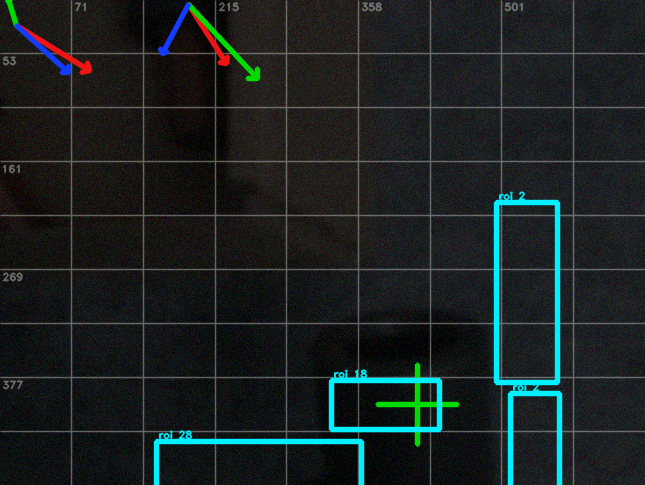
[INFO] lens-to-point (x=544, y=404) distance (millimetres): 150
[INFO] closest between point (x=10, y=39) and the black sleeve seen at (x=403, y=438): black sleeve seen at (x=403, y=438)
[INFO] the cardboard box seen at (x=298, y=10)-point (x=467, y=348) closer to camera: point (x=467, y=348)
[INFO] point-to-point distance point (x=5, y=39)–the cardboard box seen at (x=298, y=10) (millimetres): 74
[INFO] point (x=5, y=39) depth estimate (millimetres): 180
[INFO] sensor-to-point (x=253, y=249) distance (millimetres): 138
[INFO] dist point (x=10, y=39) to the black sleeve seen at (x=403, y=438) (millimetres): 112
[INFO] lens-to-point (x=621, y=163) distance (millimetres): 153
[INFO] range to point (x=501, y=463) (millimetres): 151
